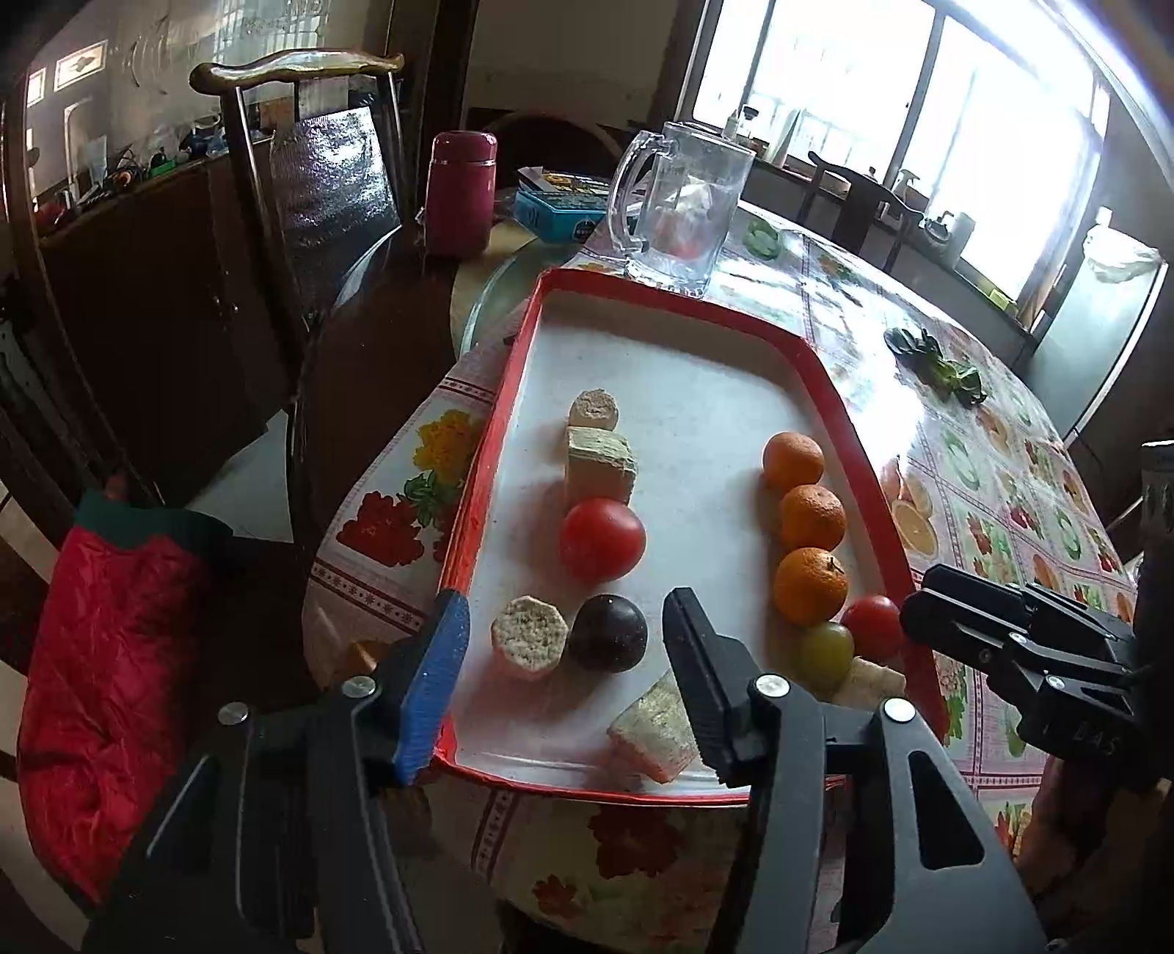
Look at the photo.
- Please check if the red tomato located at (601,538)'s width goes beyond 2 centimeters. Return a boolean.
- True
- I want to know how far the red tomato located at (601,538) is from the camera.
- 16.0 centimeters.
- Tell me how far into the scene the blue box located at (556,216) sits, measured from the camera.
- 38.4 centimeters.
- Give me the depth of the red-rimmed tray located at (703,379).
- 28.4 centimeters.
